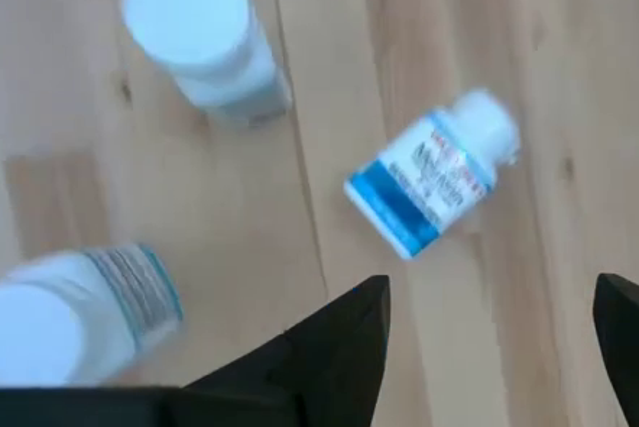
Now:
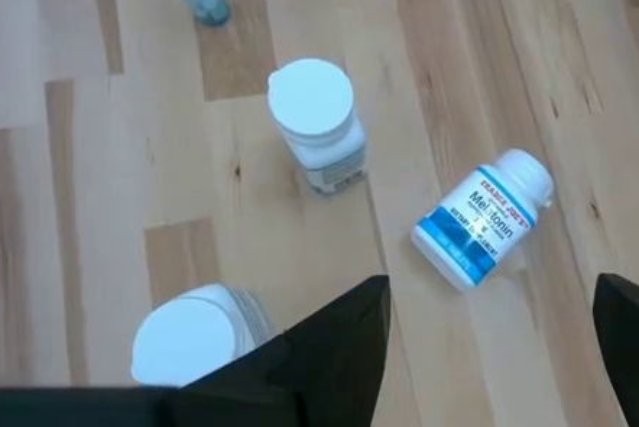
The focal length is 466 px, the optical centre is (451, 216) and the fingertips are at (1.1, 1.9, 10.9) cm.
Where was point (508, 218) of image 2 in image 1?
[460, 180]
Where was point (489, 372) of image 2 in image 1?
[426, 345]
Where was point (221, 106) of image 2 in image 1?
out of view
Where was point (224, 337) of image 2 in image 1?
[67, 330]
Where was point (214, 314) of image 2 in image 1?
[52, 301]
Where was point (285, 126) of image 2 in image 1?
[153, 54]
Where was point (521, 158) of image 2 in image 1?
[483, 106]
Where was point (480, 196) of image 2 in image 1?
[428, 150]
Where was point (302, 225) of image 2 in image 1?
[212, 166]
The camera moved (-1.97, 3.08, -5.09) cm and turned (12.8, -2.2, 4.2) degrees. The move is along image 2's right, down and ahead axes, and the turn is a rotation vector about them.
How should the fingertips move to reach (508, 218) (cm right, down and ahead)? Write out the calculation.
In image 1: (460, 180)
Lens distortion: small
With the camera's turn undone = (460, 180) rotated by (-12.8, 2.2, -4.2) degrees = (479, 283)
Parallax in y = 283 − 218 = 65 px
Pixels from centre = 283 − 216 = 67 px
Depth = (focal length × move down − pixels from centre × move ahead) / parallax = (466 × 3.08 − 67 × (-5.09)) / 65 = (1435.28 − (-341.03)) / 65 = 1776.31 / 65 = 27.3 cm
Right of the camera = (x − centre x) × depth / focal length = (508 − 451) × 27.3 / 466 = 3.3 cm
Down from the camera = (y − centre y) × depth / focal length = (218 − 216) × 27.3 / 466 = 0.1 cm
From the fingertips = (right, down, depth) − fingertips = (3.3, 0.1, 27.3) − (1.1, 1.9, 10.9) = (2.2, -1.8, 16.4) cm
Between the fingers? no
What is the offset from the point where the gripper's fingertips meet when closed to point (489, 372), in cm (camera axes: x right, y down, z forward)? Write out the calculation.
In image 1: (426, 345)
Lens distortion: small
With the camera's turn undone = (426, 345) rotated by (-12.8, 2.2, -4.2) degrees = (457, 467)
Parallax in y = 467 − 372 = 95 px
Pixels from centre = 467 − 216 = 251 px
Depth = (focal length × move down − pixels from centre × move ahead) / parallax = (466 × 3.08 − 251 × (-5.09)) / 95 = (1435.28 − (-1277.59)) / 95 = 2712.87 / 95 = 28.6 cm
Right of the camera = (x − centre x) × depth / focal length = (489 − 451) × 28.6 / 466 = 2.3 cm
Down from the camera = (y − centre y) × depth / focal length = (372 − 216) × 28.6 / 466 = 9.6 cm
From the fingertips = (right, down, depth) − fingertips = (2.3, 9.6, 28.6) − (1.1, 1.9, 10.9) = (1.2, 7.7, 17.7) cm
Between the fingers? no
